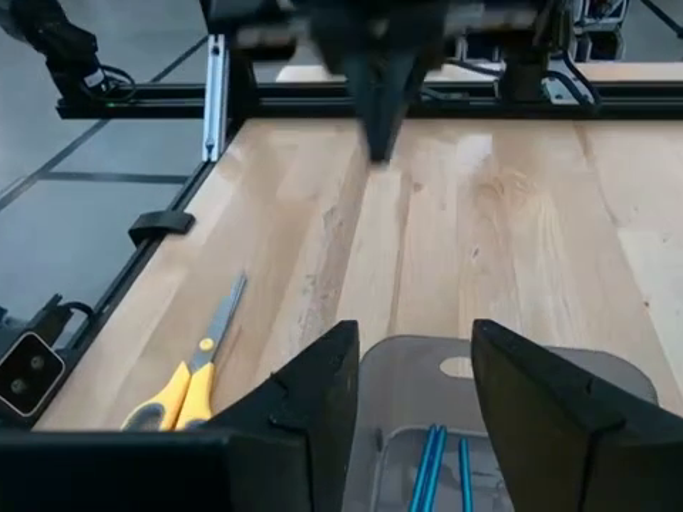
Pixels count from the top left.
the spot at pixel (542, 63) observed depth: 0.53 meters
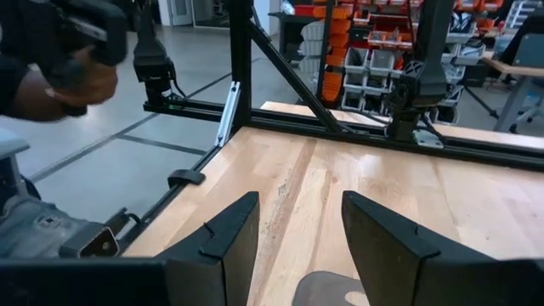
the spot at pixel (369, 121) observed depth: 0.68 meters
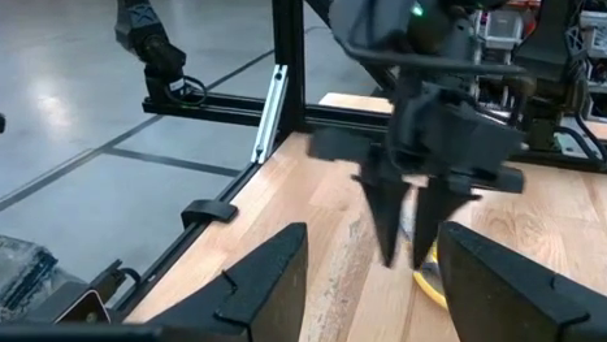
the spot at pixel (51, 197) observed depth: 2.05 meters
